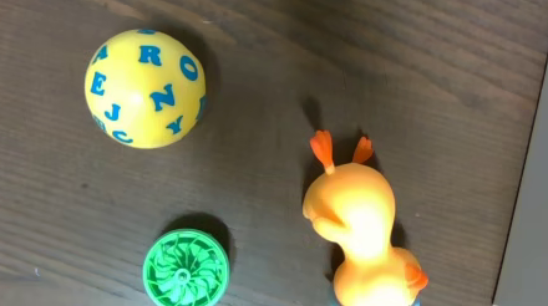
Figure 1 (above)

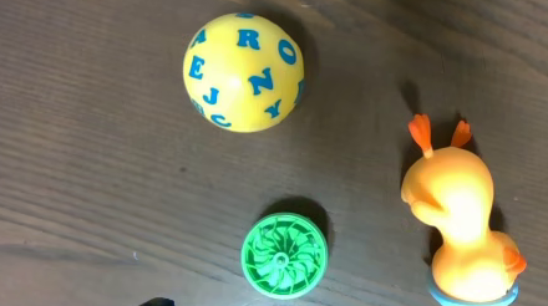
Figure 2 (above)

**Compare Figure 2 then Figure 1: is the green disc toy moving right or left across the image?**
left

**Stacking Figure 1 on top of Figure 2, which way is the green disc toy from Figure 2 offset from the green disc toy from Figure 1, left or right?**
right

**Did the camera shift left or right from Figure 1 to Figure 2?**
left

